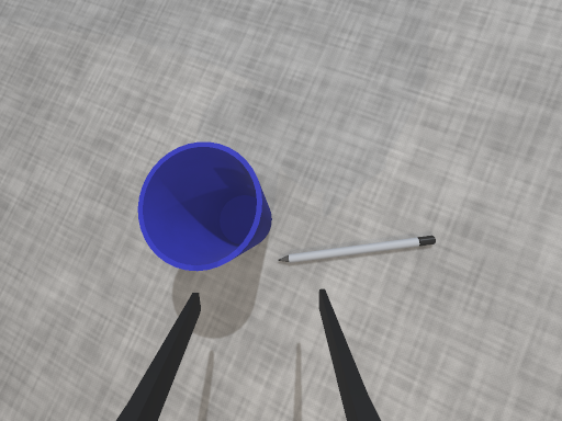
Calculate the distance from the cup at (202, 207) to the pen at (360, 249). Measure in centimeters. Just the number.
13.4
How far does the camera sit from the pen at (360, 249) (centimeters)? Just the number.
21.5
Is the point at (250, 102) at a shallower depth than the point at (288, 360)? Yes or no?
no
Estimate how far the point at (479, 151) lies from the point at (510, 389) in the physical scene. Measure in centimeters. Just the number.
18.6
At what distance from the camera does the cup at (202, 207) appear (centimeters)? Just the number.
20.8
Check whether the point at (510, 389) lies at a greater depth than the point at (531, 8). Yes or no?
no
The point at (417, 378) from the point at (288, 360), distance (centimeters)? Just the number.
10.3
